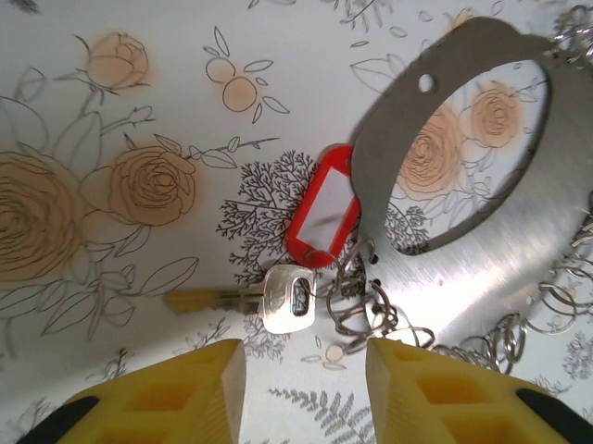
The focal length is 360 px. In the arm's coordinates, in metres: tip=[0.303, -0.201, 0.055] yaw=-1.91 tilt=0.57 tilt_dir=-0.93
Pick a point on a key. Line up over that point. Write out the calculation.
Key: at (285, 298)
Spot straight below the gripper: (270, 319)
Gap right in the image ≈ 0.006 m
Gap up in the image ≈ 0.007 m
Image right, in the arm's axes = (cos(yaw), sin(yaw)) = (cos(-1.91), sin(-1.91)) = (-0.333, -0.943)
Image up, in the arm's axes = (-sin(yaw), cos(yaw)) = (0.943, -0.333)
Move = gap right · image right + gap up · image up = 0.006 · (-0.333, -0.943) + 0.007 · (0.943, -0.333) = (0.005, -0.008) m
New position = tip + move = (0.303, -0.201) + (0.005, -0.008) = (0.308, -0.209) m
Distance to move = √(0.005² + (-0.008)²) = 0.009 m
Lined up before the move (within 0.02 m)? 0.009 < 0.02, so yes
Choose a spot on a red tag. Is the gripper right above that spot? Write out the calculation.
Red tag: at (323, 206)
Spot straight below the gripper: (270, 319)
Gap right in the image ≈ 0.021 m
Gap up in the image ≈ 0.040 m
Image right, in the arm's axes = (cos(yaw), sin(yaw)) = (cos(-1.91), sin(-1.91)) = (-0.333, -0.943)
Image up, in the arm's axes = (-sin(yaw), cos(yaw)) = (0.943, -0.333)
Move = gap right · image right + gap up · image up = 0.021 · (-0.333, -0.943) + 0.040 · (0.943, -0.333) = (0.031, -0.033) m
New position = tip + move = (0.303, -0.201) + (0.031, -0.033) = (0.334, -0.234) m
Distance to move = √(0.031² + (-0.033)²) = 0.045 m
Lined up (within 0.02 m)? 0.045 ≥ 0.02, so no
